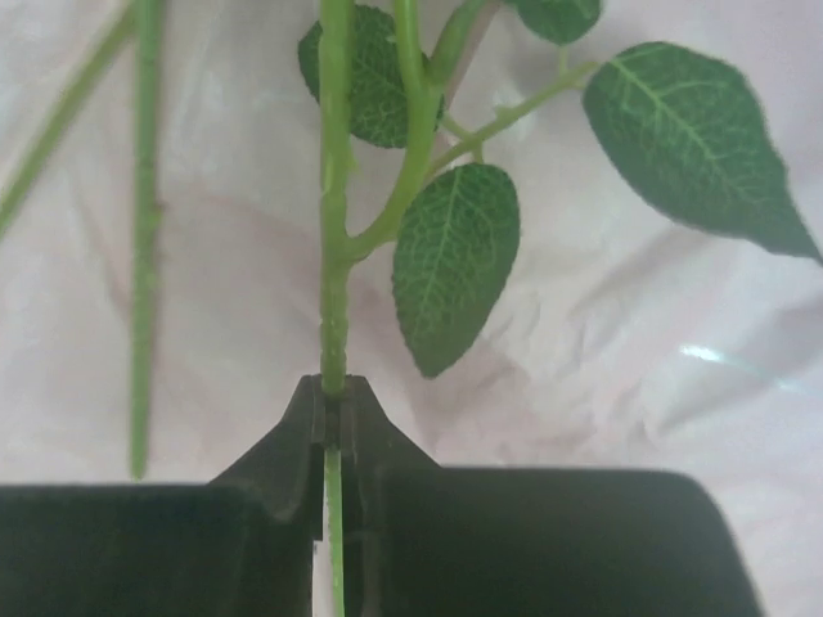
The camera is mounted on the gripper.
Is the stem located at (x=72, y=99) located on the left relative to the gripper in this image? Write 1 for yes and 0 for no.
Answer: 1
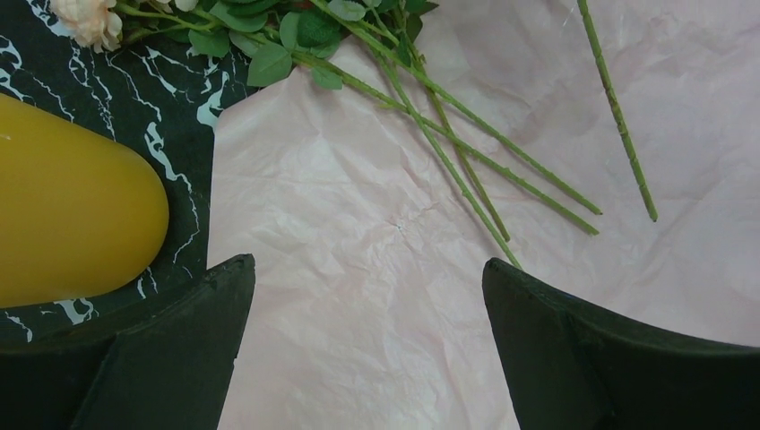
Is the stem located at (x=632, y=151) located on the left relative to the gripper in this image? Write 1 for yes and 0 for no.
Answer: 0
